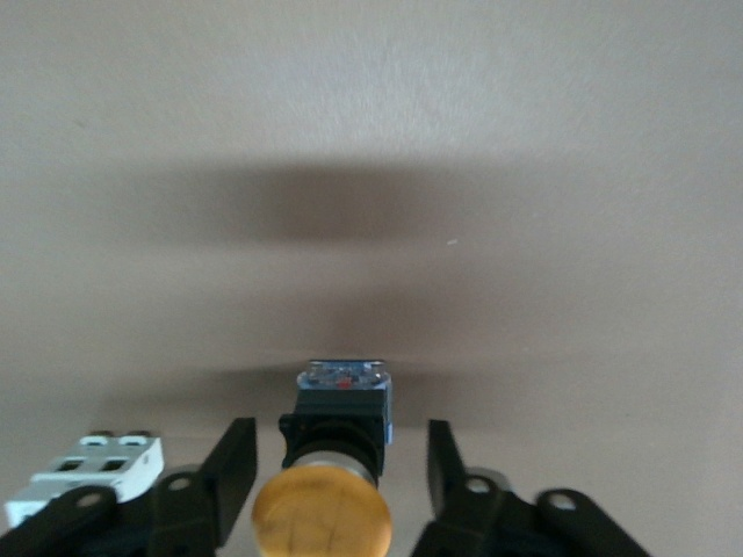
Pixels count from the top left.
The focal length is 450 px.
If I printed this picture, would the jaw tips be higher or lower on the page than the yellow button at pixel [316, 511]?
higher
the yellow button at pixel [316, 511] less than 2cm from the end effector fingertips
no
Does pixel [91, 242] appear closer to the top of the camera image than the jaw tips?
yes
